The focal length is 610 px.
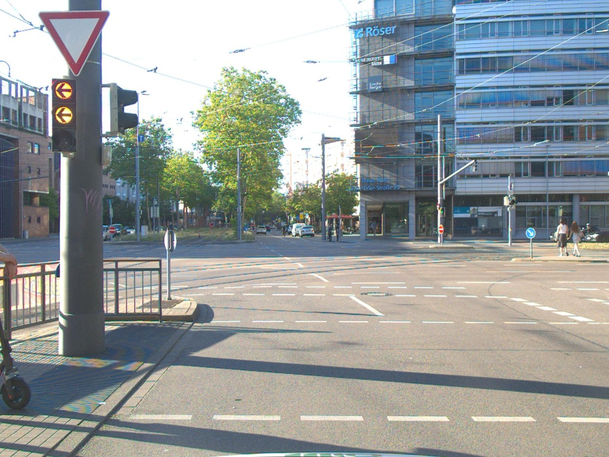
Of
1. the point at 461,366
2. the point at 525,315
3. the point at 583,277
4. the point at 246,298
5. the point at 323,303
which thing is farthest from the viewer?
the point at 583,277

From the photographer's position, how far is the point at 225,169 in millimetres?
66389

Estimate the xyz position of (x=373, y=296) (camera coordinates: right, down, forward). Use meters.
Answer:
(1.55, 1.45, 13.86)

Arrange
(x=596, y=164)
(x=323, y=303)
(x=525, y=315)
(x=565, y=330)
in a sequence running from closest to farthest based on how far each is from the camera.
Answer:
(x=565, y=330) < (x=525, y=315) < (x=323, y=303) < (x=596, y=164)

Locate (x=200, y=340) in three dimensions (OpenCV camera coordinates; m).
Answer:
(-1.43, 1.46, 8.46)

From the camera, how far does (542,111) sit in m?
59.5

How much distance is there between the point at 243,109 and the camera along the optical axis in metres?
67.9

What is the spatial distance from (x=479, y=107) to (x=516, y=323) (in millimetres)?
53677

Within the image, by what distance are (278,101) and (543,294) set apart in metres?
62.0

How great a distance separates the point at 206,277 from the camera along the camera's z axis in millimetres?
19269

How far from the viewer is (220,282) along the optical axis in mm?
17431

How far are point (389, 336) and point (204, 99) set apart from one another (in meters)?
66.6

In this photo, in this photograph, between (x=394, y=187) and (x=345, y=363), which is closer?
(x=345, y=363)

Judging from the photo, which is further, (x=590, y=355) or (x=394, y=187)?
(x=394, y=187)

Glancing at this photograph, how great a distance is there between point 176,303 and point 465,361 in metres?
6.16

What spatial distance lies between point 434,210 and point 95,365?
208ft

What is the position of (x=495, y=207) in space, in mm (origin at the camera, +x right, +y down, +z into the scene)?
(19257, -1994, 62015)

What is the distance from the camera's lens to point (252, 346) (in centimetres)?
801

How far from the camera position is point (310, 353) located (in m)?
7.58

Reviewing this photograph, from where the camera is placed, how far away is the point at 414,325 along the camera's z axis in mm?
9726

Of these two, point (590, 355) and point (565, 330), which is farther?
point (565, 330)

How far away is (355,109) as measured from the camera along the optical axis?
63.9m

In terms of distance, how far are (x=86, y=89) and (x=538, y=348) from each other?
6.48 m
